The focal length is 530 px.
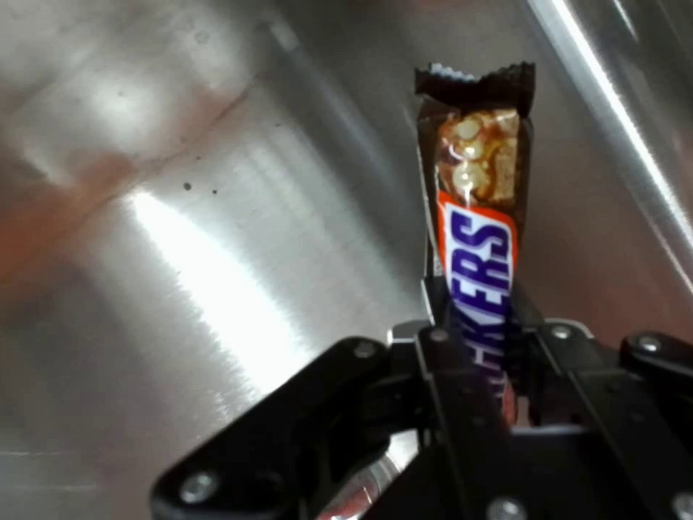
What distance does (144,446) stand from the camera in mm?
231

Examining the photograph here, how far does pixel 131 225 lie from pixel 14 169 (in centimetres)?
4.8

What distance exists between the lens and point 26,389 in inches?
9.09

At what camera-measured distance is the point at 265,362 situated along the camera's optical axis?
0.709ft

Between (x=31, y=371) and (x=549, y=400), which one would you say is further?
(x=31, y=371)

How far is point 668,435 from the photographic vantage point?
0.265ft

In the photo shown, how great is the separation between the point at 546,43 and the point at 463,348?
11.0cm

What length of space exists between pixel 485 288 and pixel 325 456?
64mm

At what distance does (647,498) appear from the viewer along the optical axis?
6.9 cm

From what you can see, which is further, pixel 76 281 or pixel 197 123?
pixel 76 281

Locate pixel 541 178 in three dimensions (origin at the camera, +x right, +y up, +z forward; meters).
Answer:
(0.068, 0.029, 0.180)

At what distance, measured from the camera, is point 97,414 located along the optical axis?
0.230 metres

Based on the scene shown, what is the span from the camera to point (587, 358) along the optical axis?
11.2 centimetres

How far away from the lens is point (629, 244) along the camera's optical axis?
0.579 feet

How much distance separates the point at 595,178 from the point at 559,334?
0.074 m

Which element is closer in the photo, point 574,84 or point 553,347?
point 553,347

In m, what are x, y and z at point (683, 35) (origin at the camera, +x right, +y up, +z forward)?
(0.097, 0.065, 0.146)

